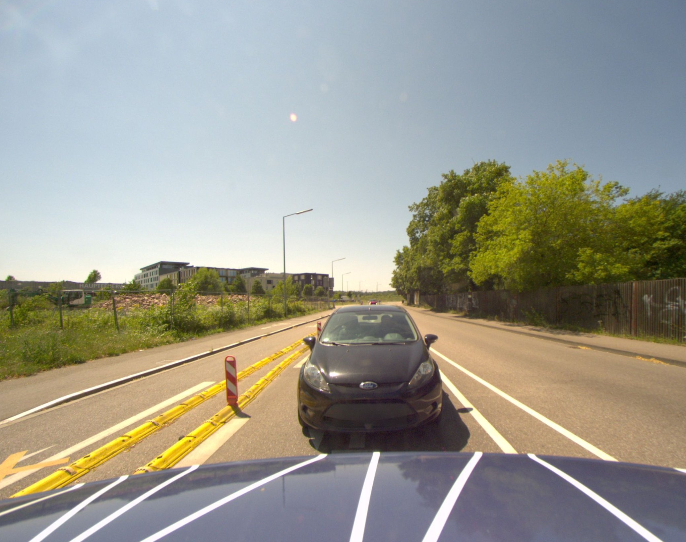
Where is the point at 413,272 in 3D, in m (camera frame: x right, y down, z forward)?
(7.84, 0.23, 31.91)

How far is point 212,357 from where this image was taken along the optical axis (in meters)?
9.46

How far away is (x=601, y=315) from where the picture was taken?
11.0m

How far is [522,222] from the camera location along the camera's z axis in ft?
46.6

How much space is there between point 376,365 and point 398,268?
6165 cm

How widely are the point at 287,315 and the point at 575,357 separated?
2033cm

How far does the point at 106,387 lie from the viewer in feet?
21.0

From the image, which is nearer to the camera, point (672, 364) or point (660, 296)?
point (672, 364)

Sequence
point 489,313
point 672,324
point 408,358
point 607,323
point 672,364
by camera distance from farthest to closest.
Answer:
point 489,313, point 607,323, point 672,324, point 672,364, point 408,358

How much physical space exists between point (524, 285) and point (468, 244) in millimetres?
8061

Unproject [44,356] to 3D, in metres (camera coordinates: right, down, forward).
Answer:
(-6.98, 2.06, 7.87)

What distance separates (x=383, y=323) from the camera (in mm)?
4486

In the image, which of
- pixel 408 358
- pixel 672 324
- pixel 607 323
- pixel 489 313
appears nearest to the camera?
pixel 408 358

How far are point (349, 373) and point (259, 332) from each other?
44.6 feet

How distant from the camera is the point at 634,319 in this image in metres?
9.57

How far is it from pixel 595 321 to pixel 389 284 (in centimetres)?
5442

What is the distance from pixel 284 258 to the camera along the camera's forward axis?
2523 cm

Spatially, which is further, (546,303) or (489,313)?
(489,313)

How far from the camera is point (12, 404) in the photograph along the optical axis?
5544 mm

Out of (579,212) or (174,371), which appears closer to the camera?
(174,371)

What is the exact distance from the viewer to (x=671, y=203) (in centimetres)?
4378

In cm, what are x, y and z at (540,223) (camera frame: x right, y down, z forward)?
(1002, -237, 1443)

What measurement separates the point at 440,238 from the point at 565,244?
11.5 metres
